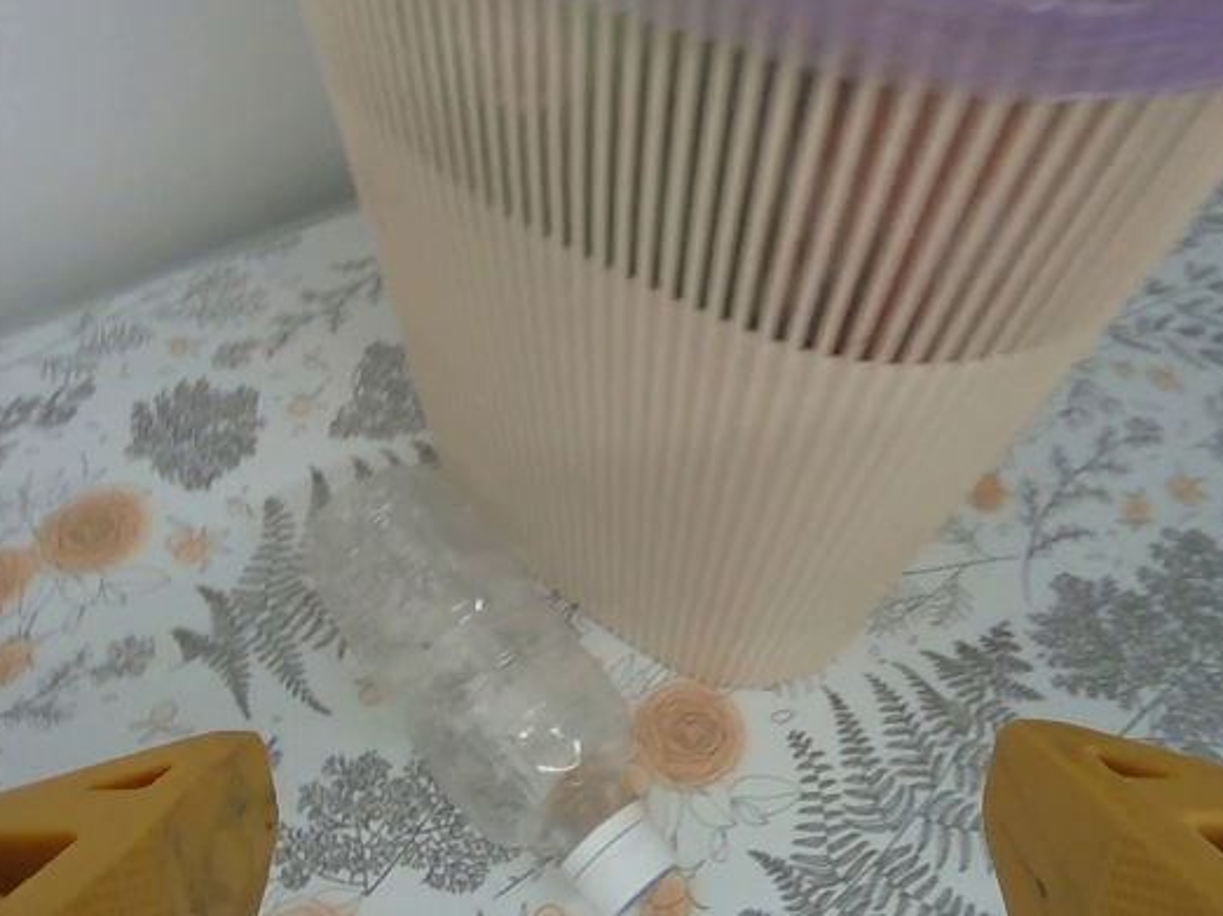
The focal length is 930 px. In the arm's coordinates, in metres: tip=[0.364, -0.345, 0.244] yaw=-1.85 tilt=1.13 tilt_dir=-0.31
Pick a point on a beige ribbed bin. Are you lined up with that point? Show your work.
Beige ribbed bin: at (762, 383)
Spot straight below the gripper: below the image
Error right in the image ≈ 0.032 m
Error up in the image ≈ 0.100 m
Image right, in the arm's axes = (cos(yaw), sin(yaw)) = (cos(-1.85), sin(-1.85)) = (-0.276, -0.961)
Image up, in the arm's axes = (-sin(yaw), cos(yaw)) = (0.961, -0.276)
Move = error right × image right + error up × image up = 0.032 × (-0.276, -0.961) + 0.100 × (0.961, -0.276) = (0.087, -0.058) m
New position = tip + move = (0.364, -0.345) + (0.087, -0.058) = (0.451, -0.403) m
Length of the move = √(0.087² + (-0.058)²) = 0.105 m
Lined up (within 0.02 m)? 0.105 ≥ 0.02, so no
